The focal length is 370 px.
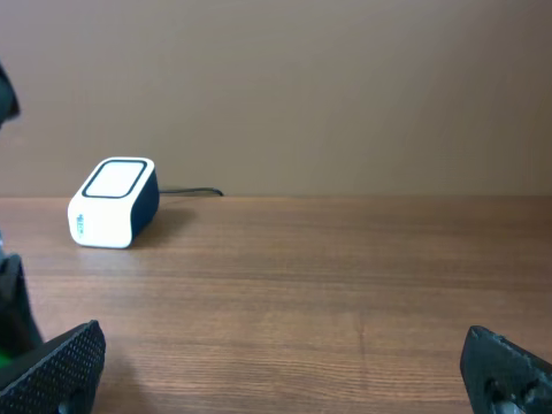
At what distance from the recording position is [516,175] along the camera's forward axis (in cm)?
60.2

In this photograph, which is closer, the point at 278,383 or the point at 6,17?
the point at 278,383

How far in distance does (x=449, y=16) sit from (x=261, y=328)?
483 mm

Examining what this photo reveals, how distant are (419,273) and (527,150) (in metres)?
0.326

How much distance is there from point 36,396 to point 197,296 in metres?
0.342

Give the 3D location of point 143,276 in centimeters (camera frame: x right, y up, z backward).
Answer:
(-15.5, -8.2, -44.0)

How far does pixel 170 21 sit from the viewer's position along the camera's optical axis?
1.751 feet

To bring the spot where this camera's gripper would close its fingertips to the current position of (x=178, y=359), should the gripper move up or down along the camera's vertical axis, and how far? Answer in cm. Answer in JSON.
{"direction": "down", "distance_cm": 9.9}

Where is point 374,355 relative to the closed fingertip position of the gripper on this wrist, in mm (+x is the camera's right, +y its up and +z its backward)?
(84, -95, -228)

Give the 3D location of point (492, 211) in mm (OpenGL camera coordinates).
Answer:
(336, -6, -568)

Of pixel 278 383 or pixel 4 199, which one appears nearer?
pixel 278 383

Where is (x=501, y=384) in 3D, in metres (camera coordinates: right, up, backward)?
(0.048, -0.037, -0.077)

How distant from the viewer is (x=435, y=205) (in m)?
0.594

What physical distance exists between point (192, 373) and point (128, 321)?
0.329 ft

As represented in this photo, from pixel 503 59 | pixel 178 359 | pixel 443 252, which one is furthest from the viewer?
pixel 503 59

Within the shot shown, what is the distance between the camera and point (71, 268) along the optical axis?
1.507ft

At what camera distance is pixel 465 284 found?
409 mm

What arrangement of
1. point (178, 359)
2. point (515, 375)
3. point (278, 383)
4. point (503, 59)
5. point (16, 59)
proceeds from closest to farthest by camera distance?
point (515, 375)
point (278, 383)
point (178, 359)
point (503, 59)
point (16, 59)

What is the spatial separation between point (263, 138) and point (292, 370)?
0.382 m

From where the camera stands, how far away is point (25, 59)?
56.8cm

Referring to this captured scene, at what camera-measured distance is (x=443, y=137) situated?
583mm

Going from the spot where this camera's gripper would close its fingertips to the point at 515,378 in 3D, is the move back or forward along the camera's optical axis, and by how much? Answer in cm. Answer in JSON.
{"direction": "back", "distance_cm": 2.3}

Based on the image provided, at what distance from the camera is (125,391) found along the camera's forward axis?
0.298m

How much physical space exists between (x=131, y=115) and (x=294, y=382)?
0.481 m

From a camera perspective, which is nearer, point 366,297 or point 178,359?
point 178,359

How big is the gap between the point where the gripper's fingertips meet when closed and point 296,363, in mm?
245

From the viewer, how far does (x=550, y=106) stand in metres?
0.552
